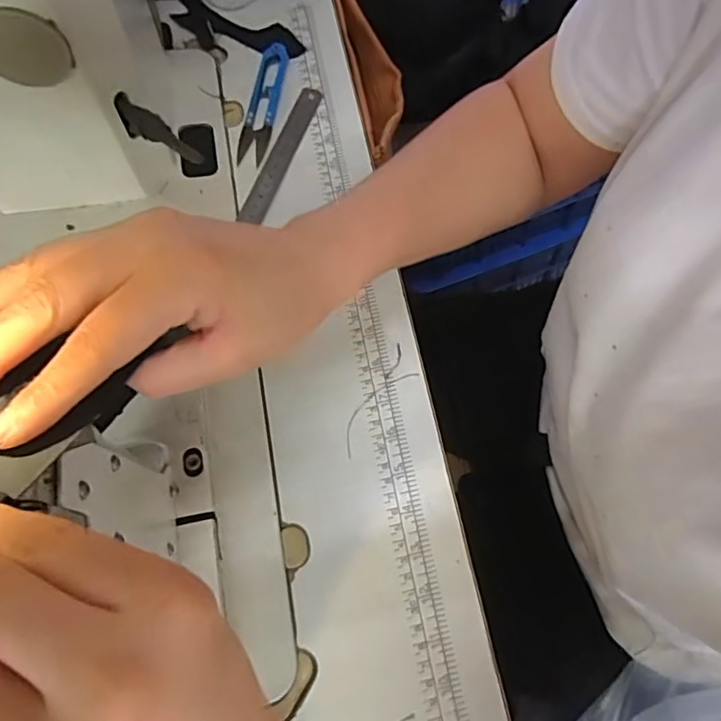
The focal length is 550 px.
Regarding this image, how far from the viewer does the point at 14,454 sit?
194mm

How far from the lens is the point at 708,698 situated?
33.4 cm

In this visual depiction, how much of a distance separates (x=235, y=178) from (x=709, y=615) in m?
0.426

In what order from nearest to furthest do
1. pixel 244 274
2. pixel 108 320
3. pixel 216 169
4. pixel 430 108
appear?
pixel 108 320 < pixel 244 274 < pixel 216 169 < pixel 430 108

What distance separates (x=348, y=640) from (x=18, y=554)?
0.752 ft

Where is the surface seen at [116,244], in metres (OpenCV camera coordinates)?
(-0.090, -0.043, 0.212)

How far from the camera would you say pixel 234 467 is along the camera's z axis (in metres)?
0.369

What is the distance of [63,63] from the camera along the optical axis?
333mm

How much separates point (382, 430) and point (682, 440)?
0.186 meters

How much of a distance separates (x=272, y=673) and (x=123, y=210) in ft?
1.143

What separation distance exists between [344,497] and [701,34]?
1.009ft

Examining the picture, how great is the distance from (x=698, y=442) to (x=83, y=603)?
0.789 feet

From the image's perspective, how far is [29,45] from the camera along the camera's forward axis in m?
0.317

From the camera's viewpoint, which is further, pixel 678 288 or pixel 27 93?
pixel 27 93

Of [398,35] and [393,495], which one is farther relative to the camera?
[398,35]

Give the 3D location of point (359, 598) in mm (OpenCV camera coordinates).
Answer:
(0, 147, 339)

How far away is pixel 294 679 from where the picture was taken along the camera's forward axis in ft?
1.077

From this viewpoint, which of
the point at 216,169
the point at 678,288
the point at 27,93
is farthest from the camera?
the point at 216,169

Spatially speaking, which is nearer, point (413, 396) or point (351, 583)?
point (351, 583)

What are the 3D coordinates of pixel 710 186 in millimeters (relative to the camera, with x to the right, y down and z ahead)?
(152, -75, 233)

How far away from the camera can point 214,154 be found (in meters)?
0.471

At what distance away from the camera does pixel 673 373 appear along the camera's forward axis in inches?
10.00

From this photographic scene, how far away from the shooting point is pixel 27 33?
1.019 ft
